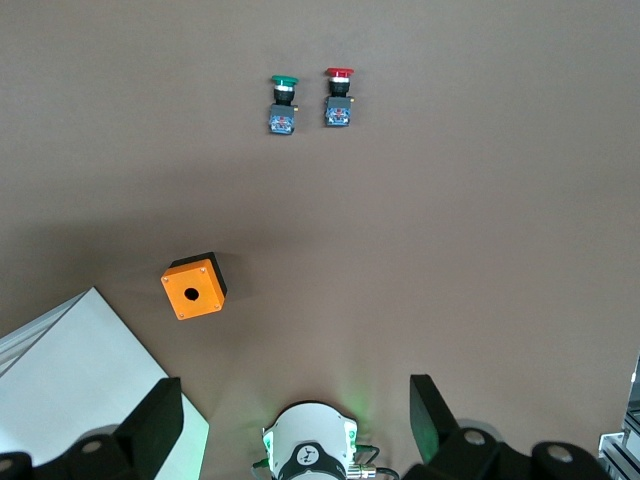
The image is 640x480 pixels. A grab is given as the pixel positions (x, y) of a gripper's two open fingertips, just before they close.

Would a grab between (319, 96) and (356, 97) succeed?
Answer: Yes

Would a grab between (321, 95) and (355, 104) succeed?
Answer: Yes

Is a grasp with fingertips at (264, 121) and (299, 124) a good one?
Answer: Yes

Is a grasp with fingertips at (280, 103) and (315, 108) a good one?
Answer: No

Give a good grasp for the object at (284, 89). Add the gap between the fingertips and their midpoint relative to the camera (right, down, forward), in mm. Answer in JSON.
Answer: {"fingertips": [[264, 103], [302, 107]], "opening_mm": 55, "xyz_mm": [-56, -198, 563]}

